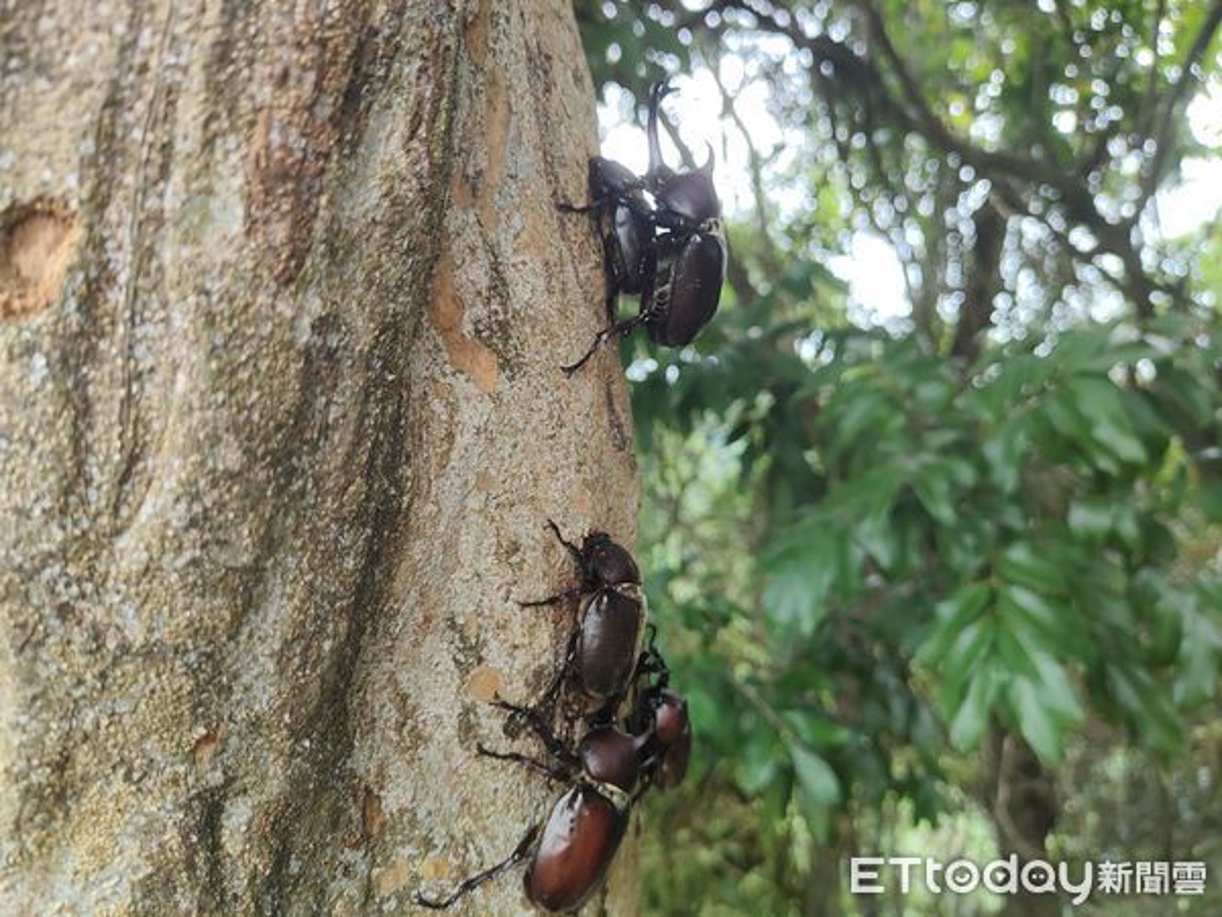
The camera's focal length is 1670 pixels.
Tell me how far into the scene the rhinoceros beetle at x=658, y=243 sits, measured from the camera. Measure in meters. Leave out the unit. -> 0.431
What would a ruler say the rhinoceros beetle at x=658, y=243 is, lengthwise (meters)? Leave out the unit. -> 0.068
